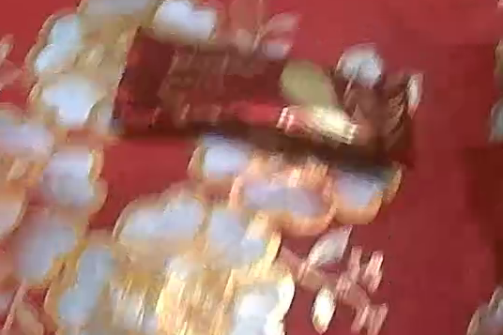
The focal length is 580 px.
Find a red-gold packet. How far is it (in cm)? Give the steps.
Position in the image: (175, 86)
Endpoints: (120, 81), (411, 116)
Size in the image = √((411 − 120)² + (116 − 81)²) = 293 px
Actual size ≈ 8.5 cm
Distance from the camera = focal length × actual size / size in the image = 580 × 8.5 / 293 = 16.8 cm
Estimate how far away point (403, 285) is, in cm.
14.7
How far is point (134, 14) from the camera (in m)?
0.178
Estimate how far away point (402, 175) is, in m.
0.159
